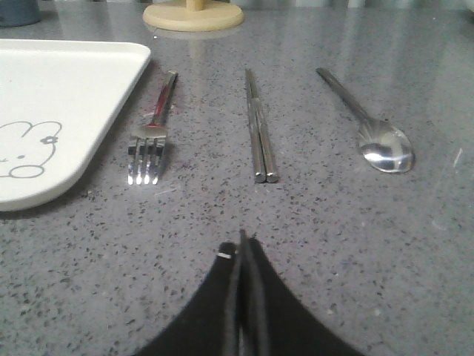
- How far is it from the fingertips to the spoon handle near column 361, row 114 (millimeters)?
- Approximately 221 millimeters
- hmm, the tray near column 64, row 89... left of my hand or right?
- Left
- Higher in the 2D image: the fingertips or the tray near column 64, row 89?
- The tray near column 64, row 89
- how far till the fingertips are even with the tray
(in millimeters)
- Approximately 235 millimeters
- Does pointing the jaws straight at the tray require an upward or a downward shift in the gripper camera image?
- Up
